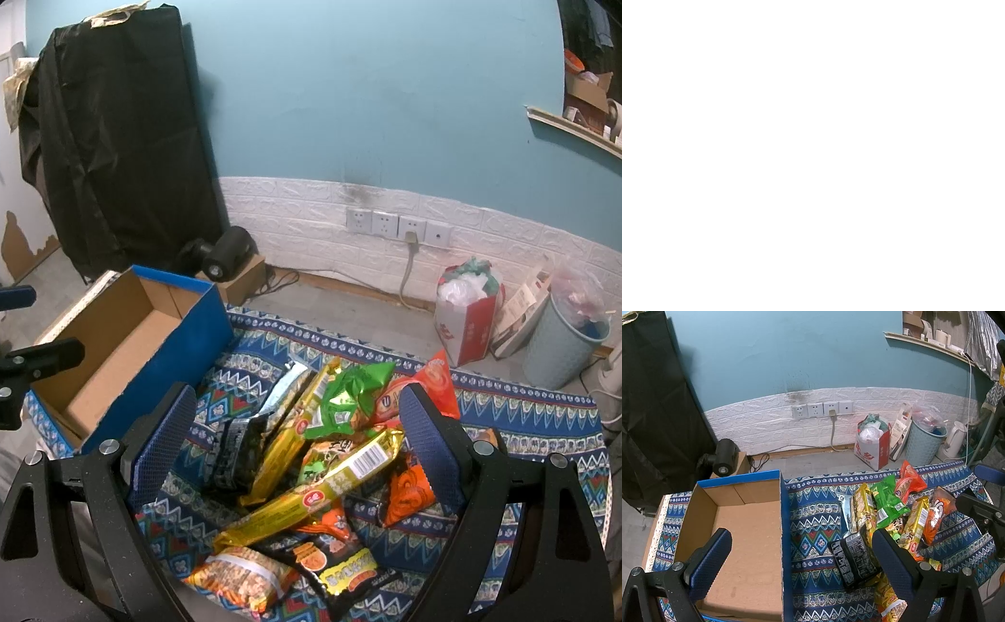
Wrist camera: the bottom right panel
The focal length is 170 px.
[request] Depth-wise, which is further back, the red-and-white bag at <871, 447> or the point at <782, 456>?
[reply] That would be the point at <782, 456>.
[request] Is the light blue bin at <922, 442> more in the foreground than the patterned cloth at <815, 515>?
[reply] No
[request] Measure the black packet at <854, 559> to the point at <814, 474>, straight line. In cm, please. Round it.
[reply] 73 centimetres or so.
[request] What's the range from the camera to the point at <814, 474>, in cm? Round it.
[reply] That's 99 centimetres.
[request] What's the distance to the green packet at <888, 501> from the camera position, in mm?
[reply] Close to 323 millimetres.
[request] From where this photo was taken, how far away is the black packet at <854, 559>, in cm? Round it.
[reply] Approximately 27 centimetres.
